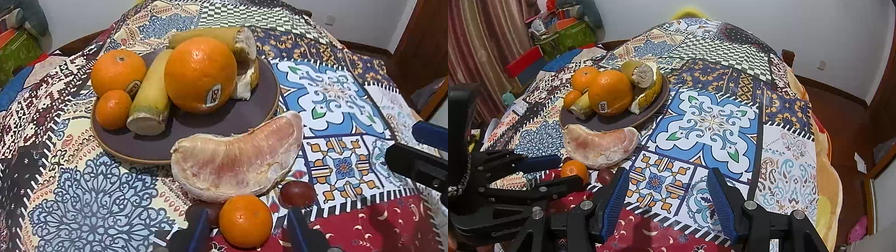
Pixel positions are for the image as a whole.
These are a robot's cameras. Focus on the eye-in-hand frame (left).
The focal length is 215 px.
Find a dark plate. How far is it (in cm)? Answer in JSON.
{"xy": [150, 145], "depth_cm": 16.3}
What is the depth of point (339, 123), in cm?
19.4
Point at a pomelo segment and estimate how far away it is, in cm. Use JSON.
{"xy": [238, 159], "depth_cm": 14.1}
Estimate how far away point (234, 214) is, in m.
0.120
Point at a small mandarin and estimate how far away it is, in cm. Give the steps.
Location: (245, 221)
Edge pixels: (246, 194), (246, 249)
Apparent size = 249 − 194 = 55 px
Physical size ≈ 3.3 cm
Depth = focal length × physical size / apparent size = 215 × 3.3 / 55 = 12.9 cm
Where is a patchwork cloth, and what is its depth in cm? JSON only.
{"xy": [336, 97], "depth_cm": 21.8}
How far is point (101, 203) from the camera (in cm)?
13.3
